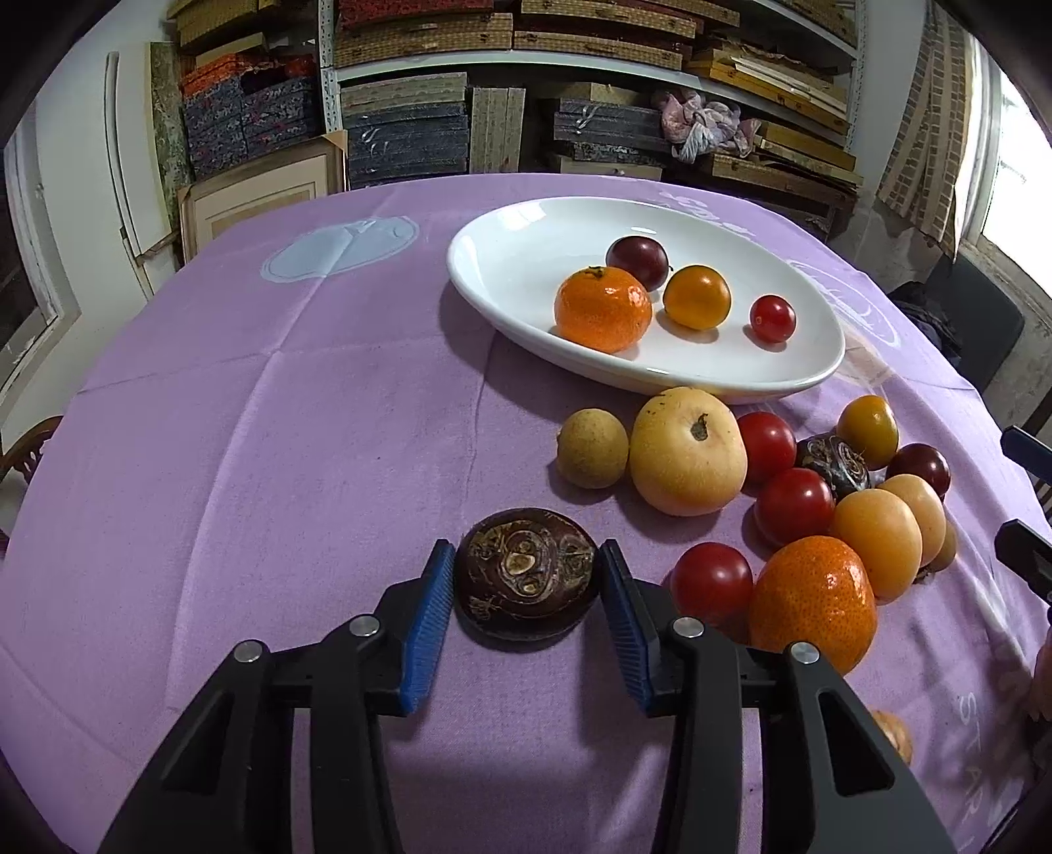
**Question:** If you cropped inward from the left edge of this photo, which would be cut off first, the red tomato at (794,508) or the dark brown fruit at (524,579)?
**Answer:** The dark brown fruit.

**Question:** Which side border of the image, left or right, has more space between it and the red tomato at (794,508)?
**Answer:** Left.

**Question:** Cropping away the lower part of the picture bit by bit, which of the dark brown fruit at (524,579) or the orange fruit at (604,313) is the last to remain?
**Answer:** The orange fruit.

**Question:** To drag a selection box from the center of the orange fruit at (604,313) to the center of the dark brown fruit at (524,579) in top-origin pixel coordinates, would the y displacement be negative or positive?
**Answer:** Positive.

